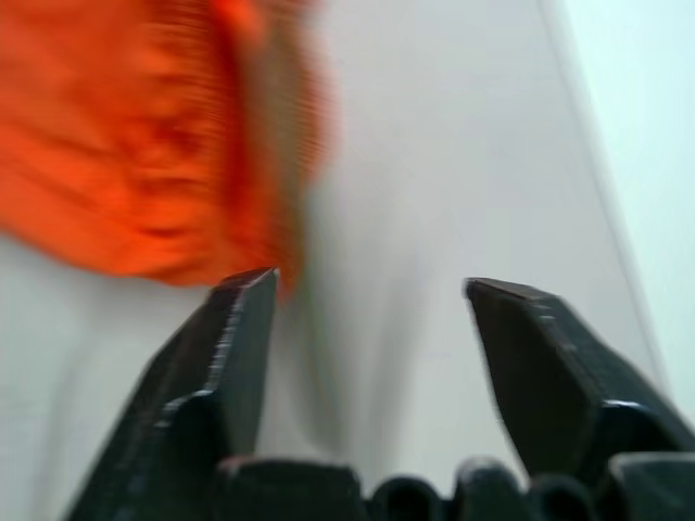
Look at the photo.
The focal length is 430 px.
the depth at pixel <550, 373>?
(A) 11.7 centimetres
(B) 6.6 centimetres
B
How distant is pixel <550, 373> from pixel <616, 363>? Report lengths in centimetres.
0.9 centimetres
How far away from the viewer does pixel <505, 355> sit?
(A) 8.1 centimetres
(B) 15.1 centimetres
A
Depth of pixel <527, 334> from the viewer?
(A) 12.4 centimetres
(B) 7.3 centimetres
B
